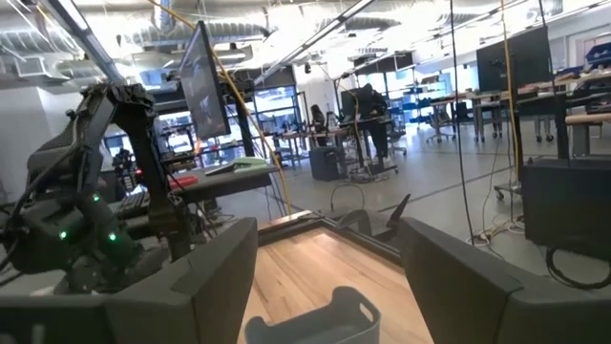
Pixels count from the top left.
The distance between the lens and the surface at (444,149) is 5.18 meters.
The surface at (214,83) and the surface at (444,149) are 4.95 meters apart.
distance from the surface at (67,145) to the surface at (467,327) is roughly 0.52 meters
The offset in depth of the surface at (390,112) relative to the surface at (467,327) is 5.07 meters.
The range from the camera to the surface at (67,145) is 0.43 meters.
